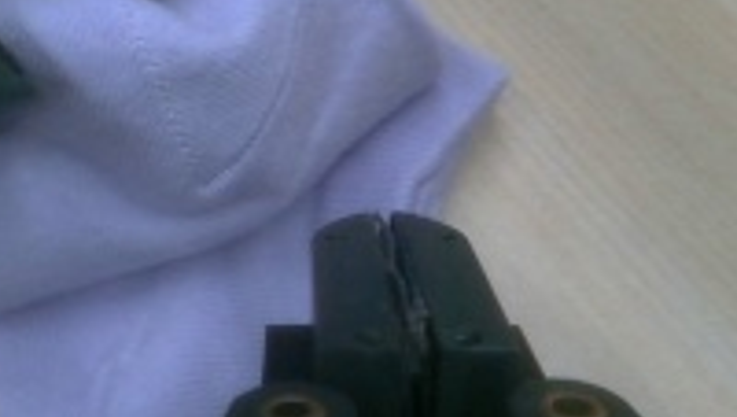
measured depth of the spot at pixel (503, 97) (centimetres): 14.8
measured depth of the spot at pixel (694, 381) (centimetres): 12.7
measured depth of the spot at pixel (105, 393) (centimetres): 12.0
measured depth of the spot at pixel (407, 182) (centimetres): 13.3
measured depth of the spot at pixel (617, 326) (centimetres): 13.1
